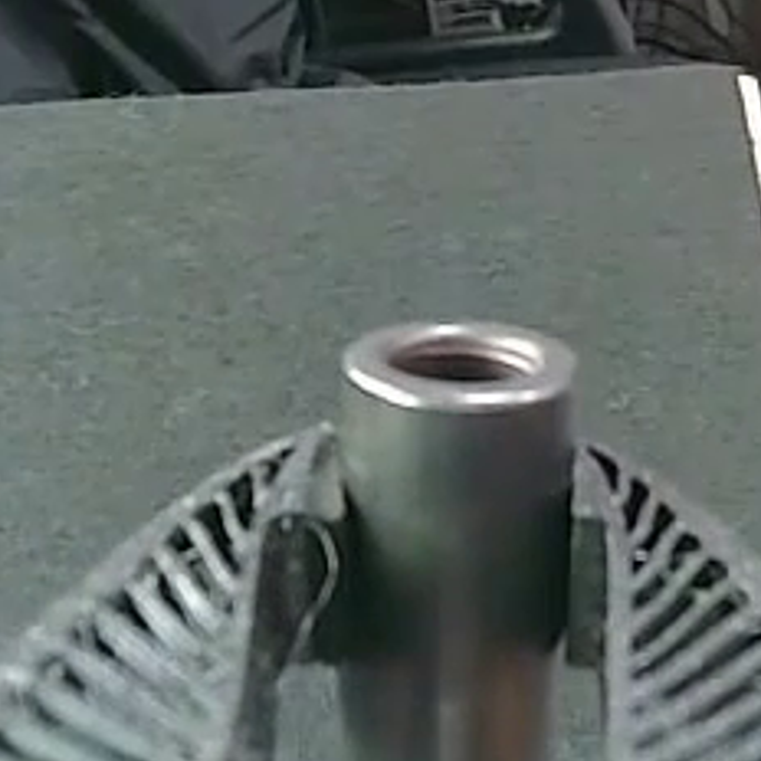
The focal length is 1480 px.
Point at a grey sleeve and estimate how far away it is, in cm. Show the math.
Pixel: (454, 572)
Edge pixels: (347, 556), (569, 577)
Size in pixels = sqrt((569 - 347)^2 + (577 - 556)^2) = 223 px
Actual size: about 1.9 cm
Depth = focal length * actual size / size in pixels = 1480 * 1.9 / 223 = 12.6 cm
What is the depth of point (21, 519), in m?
0.28
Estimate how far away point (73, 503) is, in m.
0.28
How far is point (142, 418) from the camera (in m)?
0.29
